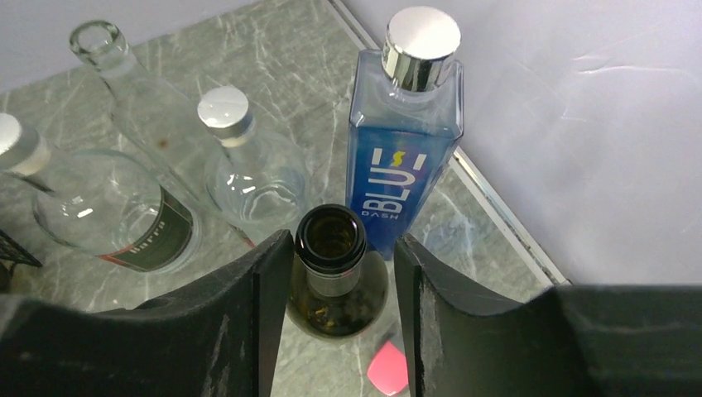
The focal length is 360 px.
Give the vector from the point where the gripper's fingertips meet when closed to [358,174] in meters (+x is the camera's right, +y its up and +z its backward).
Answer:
(0.006, 0.033, -0.081)

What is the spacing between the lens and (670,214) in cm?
31.2

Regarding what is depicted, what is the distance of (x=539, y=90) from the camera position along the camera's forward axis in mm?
371

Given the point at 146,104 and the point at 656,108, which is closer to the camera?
the point at 146,104

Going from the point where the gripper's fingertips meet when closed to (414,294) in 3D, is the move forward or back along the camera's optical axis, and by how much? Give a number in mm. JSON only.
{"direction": "back", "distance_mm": 54}

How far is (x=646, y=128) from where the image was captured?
297 millimetres

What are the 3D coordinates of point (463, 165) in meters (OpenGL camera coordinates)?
(0.147, 0.044, -0.498)

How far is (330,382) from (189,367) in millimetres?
362

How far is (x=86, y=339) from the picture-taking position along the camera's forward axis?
4.2cm

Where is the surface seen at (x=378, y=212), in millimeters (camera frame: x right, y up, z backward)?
(17, -13, -287)

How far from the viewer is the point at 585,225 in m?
0.406

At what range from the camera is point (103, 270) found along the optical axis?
16.29 inches

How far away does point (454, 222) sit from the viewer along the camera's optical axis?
458 millimetres

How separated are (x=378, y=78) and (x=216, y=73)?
42.8 centimetres

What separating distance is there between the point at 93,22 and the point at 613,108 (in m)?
0.401

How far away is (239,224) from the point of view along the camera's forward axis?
32.4cm

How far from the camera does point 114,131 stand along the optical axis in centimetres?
48.5

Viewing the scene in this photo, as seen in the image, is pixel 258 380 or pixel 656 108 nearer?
pixel 258 380

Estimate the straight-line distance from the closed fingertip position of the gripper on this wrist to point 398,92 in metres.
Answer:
0.080

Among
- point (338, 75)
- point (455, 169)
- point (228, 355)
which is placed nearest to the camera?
point (228, 355)

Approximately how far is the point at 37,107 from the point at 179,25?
22.8 cm

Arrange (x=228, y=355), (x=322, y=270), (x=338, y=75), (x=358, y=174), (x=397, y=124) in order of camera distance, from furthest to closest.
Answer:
(x=338, y=75), (x=358, y=174), (x=397, y=124), (x=322, y=270), (x=228, y=355)

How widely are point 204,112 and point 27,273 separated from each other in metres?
0.363

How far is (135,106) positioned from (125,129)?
0.023m

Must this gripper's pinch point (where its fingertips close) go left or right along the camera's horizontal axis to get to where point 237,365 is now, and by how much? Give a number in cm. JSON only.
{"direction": "left", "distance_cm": 2.2}

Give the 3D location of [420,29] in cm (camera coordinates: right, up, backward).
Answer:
(2.8, 7.5, -16.0)

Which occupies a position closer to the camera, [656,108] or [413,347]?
[413,347]
